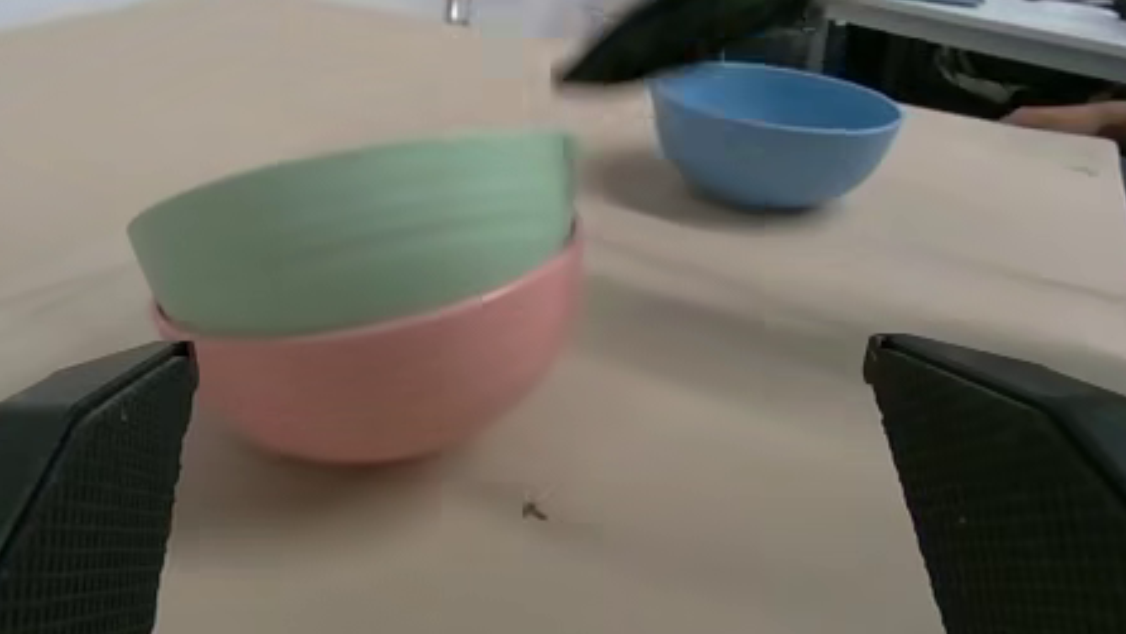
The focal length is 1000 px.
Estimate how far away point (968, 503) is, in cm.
8.3
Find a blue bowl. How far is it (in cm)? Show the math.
Pixel: (776, 130)
Opposite edges: (655, 127), (886, 150)
Size in pixels = sqrt((886 - 655)^2 + (150 - 127)^2) = 232 px
Actual size: about 11.2 cm
Depth = focal length * actual size / size in pixels = 1000 * 11.2 / 232 = 48.3 cm
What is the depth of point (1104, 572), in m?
0.07
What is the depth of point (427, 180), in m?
0.25
